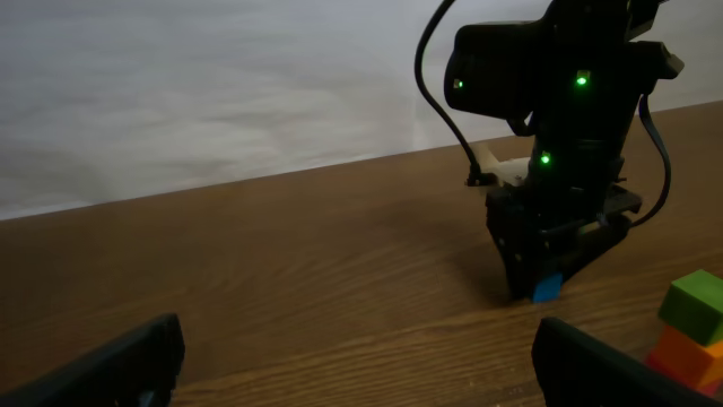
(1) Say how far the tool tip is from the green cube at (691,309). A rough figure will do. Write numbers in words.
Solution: nine inches
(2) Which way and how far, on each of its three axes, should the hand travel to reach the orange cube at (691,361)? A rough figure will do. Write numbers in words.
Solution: right by eight inches, down by four inches and forward by four inches
